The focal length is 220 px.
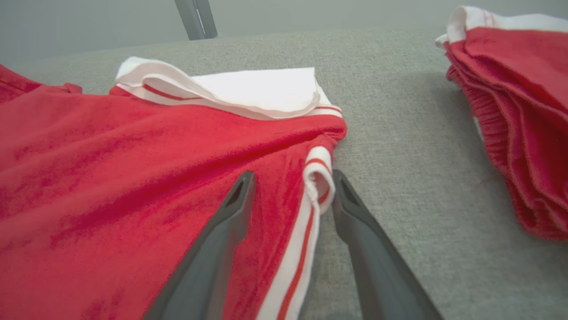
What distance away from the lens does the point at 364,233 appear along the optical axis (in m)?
0.074

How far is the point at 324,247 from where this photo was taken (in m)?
0.101

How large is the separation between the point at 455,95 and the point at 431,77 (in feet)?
0.088

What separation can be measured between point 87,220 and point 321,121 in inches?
5.62

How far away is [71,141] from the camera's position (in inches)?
5.55

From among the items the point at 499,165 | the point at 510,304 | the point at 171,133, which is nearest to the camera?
the point at 510,304

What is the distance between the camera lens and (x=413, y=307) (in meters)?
0.053

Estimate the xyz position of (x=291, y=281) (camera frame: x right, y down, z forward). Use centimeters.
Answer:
(0.4, 5.2, 9.1)

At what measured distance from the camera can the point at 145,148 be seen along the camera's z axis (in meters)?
0.137

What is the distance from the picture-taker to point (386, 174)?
122mm

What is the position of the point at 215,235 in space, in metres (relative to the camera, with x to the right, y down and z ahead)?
(-0.022, 0.025, 0.072)

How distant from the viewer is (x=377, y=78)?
0.590 ft

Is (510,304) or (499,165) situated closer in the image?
(510,304)

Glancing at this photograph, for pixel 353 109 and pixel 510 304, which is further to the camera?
pixel 353 109

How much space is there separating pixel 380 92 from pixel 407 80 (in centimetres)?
3.2

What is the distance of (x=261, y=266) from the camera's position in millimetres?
97

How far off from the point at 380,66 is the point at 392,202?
0.442ft

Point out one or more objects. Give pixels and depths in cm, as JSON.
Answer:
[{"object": "garment", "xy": [133, 178], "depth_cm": 11.8}, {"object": "white sleeve", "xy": [249, 91], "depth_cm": 15.6}]
